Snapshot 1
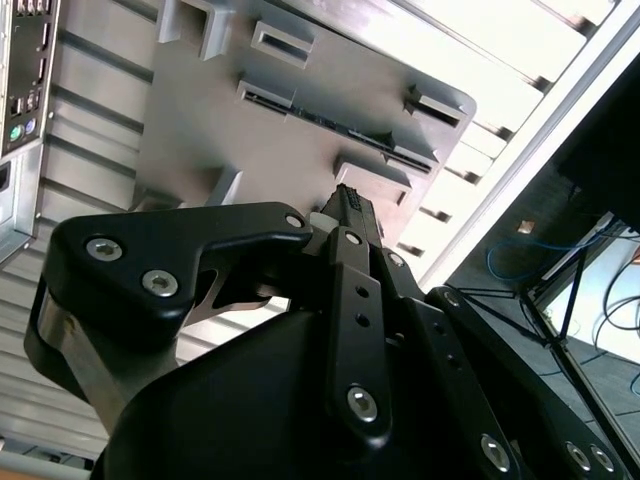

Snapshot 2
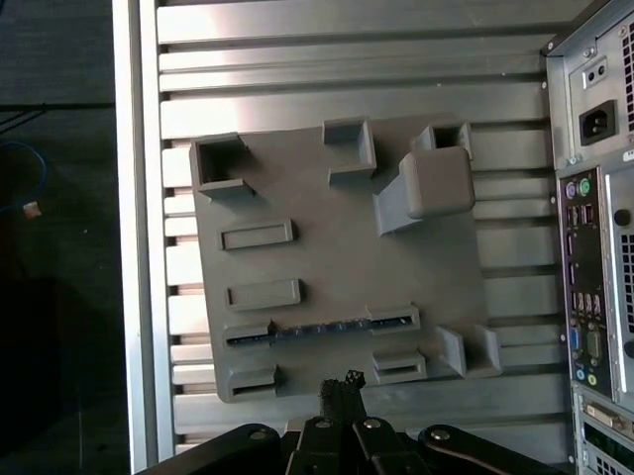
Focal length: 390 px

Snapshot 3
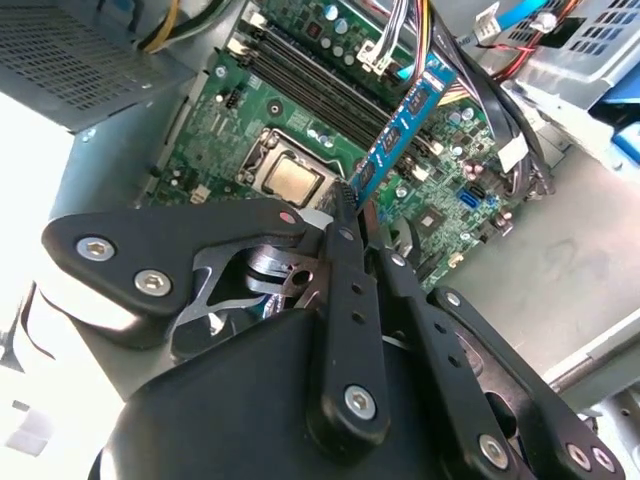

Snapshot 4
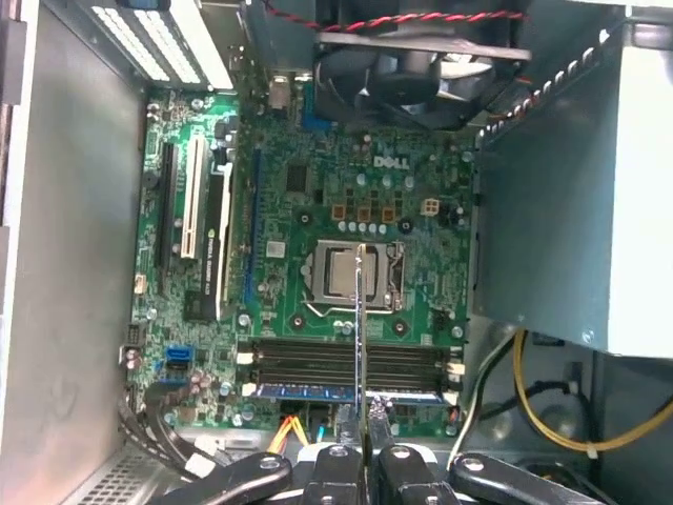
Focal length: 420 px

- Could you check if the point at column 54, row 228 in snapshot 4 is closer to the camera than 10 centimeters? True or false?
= false
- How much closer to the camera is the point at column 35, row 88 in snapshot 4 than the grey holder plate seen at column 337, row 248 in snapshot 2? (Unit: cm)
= 11.3
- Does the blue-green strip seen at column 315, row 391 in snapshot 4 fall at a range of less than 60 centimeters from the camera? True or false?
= true
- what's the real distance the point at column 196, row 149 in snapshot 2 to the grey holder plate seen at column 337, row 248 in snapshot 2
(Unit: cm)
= 12.6
